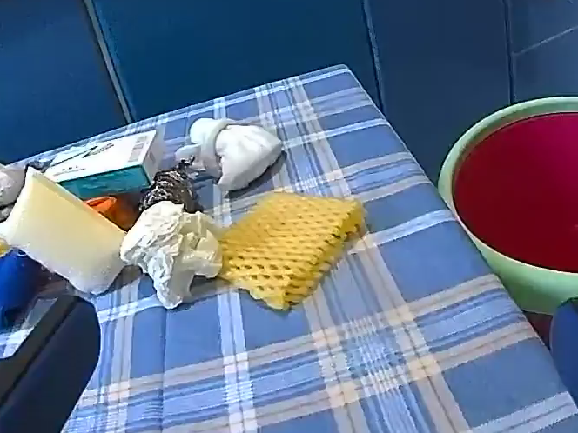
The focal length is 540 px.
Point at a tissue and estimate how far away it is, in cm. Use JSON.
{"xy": [171, 243], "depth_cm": 29.1}
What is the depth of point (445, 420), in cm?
20.1
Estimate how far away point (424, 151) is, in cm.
116.6
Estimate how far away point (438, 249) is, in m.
0.30
